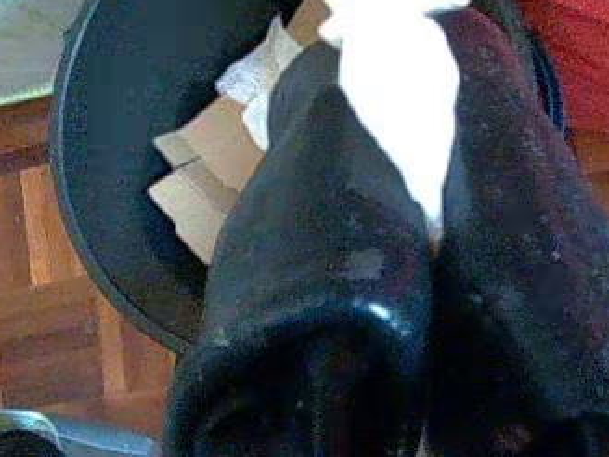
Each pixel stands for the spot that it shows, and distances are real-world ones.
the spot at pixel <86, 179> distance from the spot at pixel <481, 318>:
0.450 meters
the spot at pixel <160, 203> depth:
0.523 meters
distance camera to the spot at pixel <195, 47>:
0.551 meters
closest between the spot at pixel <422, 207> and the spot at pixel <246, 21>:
the spot at pixel <422, 207>
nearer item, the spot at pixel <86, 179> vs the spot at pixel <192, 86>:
the spot at pixel <86, 179>
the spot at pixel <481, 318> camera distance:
0.057 meters
